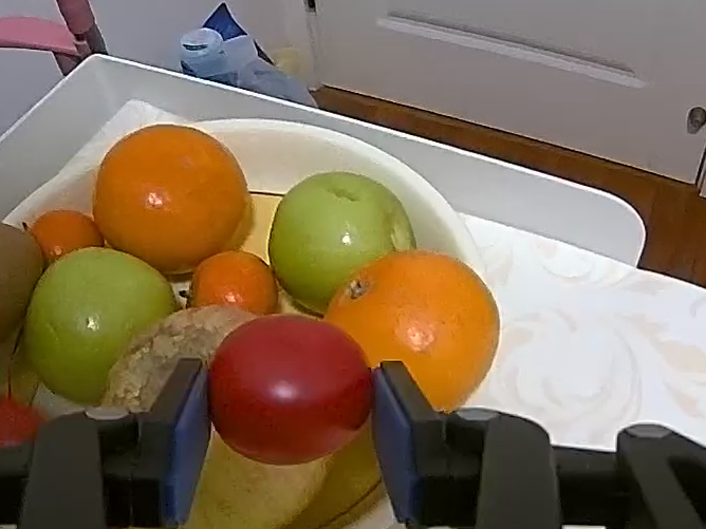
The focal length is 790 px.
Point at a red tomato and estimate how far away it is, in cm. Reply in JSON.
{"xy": [289, 380], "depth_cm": 13.1}
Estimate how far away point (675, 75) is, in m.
1.167
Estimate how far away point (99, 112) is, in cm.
39.2
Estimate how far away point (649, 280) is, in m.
0.291
